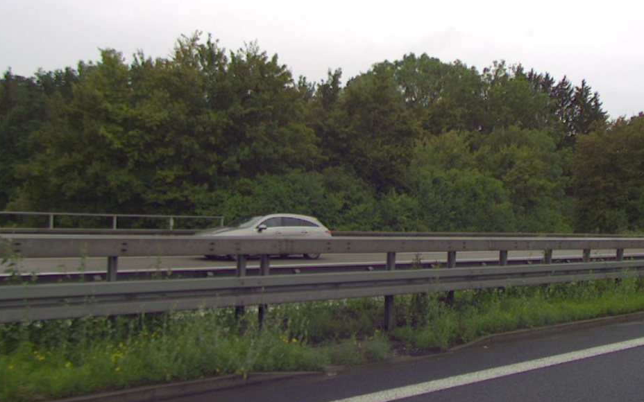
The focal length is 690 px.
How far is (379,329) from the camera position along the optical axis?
30.8 ft

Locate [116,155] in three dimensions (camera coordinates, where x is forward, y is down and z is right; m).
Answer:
(31.12, -1.95, -9.24)

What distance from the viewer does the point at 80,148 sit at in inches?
1119

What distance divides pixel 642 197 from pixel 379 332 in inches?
1835

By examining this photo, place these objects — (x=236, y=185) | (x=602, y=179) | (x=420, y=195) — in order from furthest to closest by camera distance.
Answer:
(x=602, y=179) → (x=420, y=195) → (x=236, y=185)

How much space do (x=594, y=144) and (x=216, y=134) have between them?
35.1 metres

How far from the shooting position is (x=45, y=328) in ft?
20.6

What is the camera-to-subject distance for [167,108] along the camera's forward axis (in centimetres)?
2906

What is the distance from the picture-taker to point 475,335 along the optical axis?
360 inches

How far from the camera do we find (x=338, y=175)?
107 feet

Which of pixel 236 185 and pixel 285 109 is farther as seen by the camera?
pixel 285 109

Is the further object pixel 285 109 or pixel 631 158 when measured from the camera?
pixel 631 158

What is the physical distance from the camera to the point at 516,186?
41.7 meters

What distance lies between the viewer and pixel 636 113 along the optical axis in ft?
181

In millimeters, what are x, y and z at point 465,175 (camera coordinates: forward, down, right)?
(37797, -1382, 7925)

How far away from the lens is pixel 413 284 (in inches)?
361

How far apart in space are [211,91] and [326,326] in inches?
893

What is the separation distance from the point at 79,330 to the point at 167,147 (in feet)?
76.2

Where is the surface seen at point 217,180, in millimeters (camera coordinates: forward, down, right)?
(30995, -861, -4666)

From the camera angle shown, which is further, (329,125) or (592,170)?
(592,170)

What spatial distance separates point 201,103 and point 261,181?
438 cm

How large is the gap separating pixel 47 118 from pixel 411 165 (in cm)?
1878

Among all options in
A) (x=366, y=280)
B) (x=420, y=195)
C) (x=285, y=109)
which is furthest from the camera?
(x=420, y=195)
